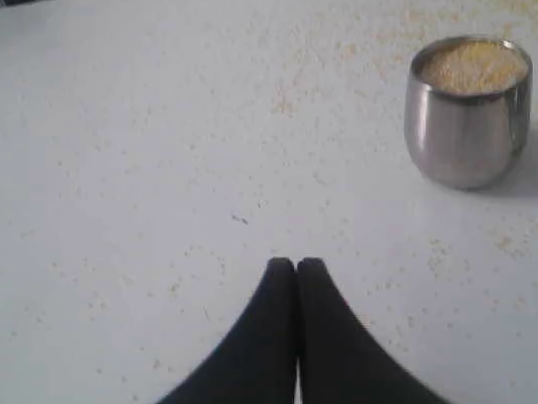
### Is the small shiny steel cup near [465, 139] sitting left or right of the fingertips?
Right, that's it.

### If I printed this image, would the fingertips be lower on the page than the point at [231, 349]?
No.

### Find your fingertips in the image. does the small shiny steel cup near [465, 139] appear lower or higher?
The small shiny steel cup near [465, 139] is higher in the image.

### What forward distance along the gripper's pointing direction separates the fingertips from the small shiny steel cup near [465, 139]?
Approximately 17.2 centimetres.

